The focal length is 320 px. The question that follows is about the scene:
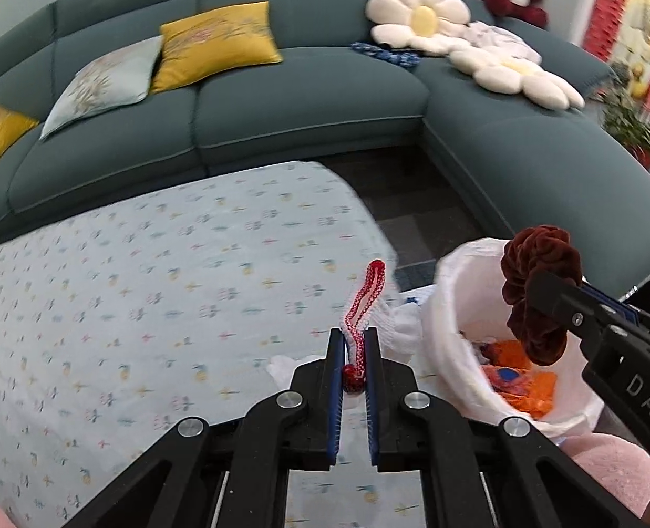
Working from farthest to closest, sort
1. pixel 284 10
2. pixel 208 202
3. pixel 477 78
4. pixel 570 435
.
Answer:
pixel 284 10
pixel 477 78
pixel 208 202
pixel 570 435

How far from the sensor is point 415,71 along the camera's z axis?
94.4 cm

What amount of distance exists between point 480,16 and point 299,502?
186.3 cm

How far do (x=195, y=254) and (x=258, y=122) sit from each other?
0.532 metres

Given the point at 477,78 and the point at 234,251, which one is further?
the point at 477,78

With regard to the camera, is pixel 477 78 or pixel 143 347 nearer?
pixel 143 347

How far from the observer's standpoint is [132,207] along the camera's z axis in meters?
0.451

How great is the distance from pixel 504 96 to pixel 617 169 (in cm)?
40.8

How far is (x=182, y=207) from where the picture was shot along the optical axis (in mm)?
448

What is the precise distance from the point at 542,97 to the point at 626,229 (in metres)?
0.480

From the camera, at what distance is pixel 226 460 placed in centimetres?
6.8

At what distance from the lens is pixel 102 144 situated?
702mm

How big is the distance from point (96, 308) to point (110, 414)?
0.471 ft

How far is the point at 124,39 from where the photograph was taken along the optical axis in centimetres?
87.6

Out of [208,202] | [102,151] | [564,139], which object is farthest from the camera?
[102,151]

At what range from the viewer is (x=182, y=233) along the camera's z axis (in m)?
0.416

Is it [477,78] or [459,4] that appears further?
[459,4]

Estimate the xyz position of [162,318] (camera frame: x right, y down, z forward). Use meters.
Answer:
(-0.188, 0.063, 0.337)

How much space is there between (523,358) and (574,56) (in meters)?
1.433

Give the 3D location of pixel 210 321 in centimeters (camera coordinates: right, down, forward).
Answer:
(-12.6, 6.3, 33.7)

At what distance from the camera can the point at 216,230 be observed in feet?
1.371

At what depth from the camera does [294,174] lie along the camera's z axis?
0.489 metres

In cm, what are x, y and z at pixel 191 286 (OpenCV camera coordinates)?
(-16.0, 2.7, 36.4)
